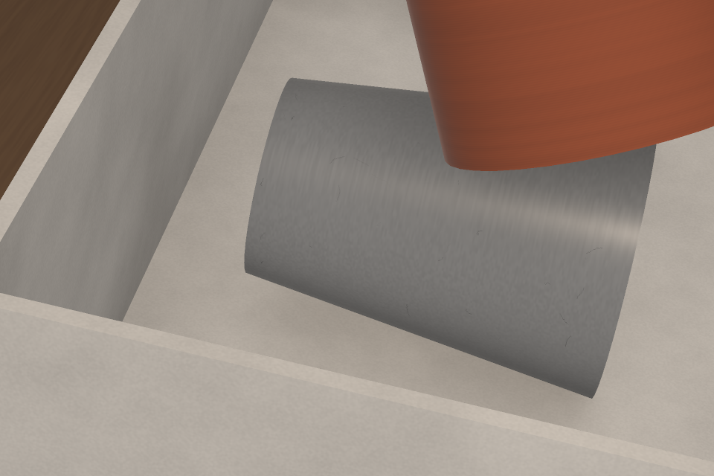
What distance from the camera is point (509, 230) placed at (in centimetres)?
55.5

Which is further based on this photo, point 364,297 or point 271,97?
point 271,97

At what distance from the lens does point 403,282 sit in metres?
0.567

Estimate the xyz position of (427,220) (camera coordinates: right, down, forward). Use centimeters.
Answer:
(1.9, -0.5, 55.9)

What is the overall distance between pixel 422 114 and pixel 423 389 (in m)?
0.081

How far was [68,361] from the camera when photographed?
414 millimetres

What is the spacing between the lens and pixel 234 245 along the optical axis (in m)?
0.637

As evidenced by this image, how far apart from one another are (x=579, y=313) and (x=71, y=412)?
0.179 m

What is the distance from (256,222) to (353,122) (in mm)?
39

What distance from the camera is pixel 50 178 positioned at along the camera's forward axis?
1.511ft

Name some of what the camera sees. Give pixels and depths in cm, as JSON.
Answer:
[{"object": "cup", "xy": [445, 232], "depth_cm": 55.9}]

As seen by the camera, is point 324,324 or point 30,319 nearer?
point 30,319

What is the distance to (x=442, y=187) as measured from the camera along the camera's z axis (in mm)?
560

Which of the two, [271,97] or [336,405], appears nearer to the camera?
[336,405]

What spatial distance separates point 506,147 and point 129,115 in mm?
102

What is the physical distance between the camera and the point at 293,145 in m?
0.568

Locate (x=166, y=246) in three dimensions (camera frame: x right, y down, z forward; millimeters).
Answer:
(-58, 3, 631)

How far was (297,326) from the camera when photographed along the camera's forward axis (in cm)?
60.9
